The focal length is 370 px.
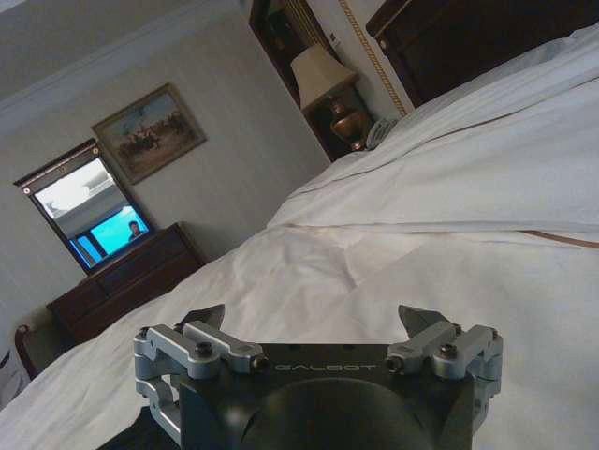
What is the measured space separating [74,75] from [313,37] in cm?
215.4

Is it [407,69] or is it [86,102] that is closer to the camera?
[407,69]

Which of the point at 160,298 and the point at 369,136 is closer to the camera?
the point at 160,298

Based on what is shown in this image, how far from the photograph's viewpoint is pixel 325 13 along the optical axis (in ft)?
7.562

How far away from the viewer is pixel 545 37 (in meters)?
1.204

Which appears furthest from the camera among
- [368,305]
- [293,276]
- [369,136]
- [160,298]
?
[369,136]

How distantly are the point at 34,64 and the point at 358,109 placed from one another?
2524 millimetres

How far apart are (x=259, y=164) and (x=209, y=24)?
138.5 cm

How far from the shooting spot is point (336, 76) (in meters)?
2.228

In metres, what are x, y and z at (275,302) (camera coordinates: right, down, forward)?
(-0.033, 0.126, 0.622)

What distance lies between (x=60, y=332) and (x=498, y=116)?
3422 millimetres

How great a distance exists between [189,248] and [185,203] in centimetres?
63.5

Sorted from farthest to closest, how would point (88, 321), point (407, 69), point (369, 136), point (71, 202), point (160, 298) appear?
1. point (71, 202)
2. point (88, 321)
3. point (369, 136)
4. point (407, 69)
5. point (160, 298)

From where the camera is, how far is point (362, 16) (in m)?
2.002

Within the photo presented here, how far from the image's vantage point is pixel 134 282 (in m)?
2.894

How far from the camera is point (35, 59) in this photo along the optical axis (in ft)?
9.135

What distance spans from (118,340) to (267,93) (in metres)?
3.006

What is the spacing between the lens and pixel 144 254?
9.514 ft

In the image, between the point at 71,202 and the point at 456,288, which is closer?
the point at 456,288

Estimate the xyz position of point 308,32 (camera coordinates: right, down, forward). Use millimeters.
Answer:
(92, -1369, 2556)

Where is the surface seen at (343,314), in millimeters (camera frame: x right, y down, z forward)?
(56, 99, 418)

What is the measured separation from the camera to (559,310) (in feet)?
0.851

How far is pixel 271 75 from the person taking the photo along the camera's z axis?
3.583 meters
